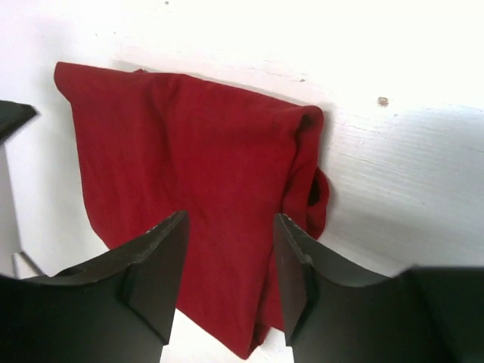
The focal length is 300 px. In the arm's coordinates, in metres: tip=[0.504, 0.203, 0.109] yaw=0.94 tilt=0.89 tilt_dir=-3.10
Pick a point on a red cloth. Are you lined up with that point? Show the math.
Red cloth: pixel (169, 143)
Going straight down, the gripper lands at: (303, 188)
Offset right in the image: about -0.142 m
Offset up in the image: about 0.024 m
Image right, in the arm's axes = (cos(yaw), sin(yaw)) = (cos(0.94), sin(0.94)) = (0.590, 0.808)
Image up, in the arm's axes = (-sin(yaw), cos(yaw)) = (-0.808, 0.590)
Move = offset right * image right + offset up * image up = -0.142 * (0.590, 0.808) + 0.024 * (-0.808, 0.590) = (-0.103, -0.101) m
Target = tip + move = (0.504, 0.203) + (-0.103, -0.101) = (0.401, 0.102) m
Length of the move = sqrt((-0.103)^2 + (-0.101)^2) = 0.144 m
Lined up (within 0.02 m)? 0.144 >= 0.02, so no
